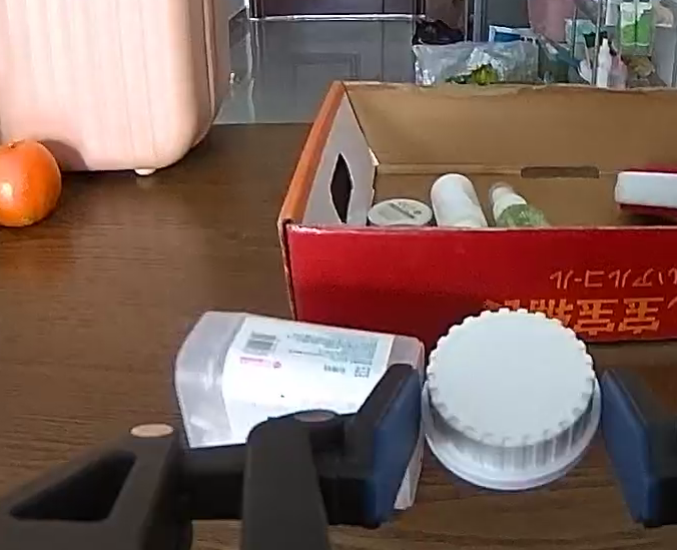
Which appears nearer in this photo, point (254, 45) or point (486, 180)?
point (486, 180)

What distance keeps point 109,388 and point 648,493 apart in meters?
0.298

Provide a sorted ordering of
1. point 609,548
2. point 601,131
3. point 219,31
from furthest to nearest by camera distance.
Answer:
point 219,31 → point 601,131 → point 609,548

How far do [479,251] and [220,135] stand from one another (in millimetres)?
374

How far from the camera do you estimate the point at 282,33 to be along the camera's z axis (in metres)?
4.345

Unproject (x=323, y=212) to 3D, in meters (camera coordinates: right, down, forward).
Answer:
(-0.008, -0.032, 0.386)

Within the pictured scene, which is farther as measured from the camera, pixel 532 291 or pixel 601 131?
pixel 601 131

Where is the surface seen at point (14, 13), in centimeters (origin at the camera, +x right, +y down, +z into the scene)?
(-24.8, -18.0, 49.4)

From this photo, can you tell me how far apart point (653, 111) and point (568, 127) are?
0.214ft

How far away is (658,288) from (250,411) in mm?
193

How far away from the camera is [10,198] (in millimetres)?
482

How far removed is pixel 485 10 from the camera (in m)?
2.955

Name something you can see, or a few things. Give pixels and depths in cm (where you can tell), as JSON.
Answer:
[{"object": "red cardboard box", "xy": [598, 295], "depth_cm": 32.6}, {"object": "white ribbed cap", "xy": [510, 397], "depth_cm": 14.0}, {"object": "pink suitcase", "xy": [46, 34], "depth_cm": 50.2}, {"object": "clear plastic labelled container", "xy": [281, 370]}]

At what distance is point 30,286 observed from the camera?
1.429 feet

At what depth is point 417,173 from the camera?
54.1 centimetres

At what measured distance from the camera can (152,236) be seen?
48.2cm

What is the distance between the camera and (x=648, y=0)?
1.758 meters

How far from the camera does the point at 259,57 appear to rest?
12.910 ft
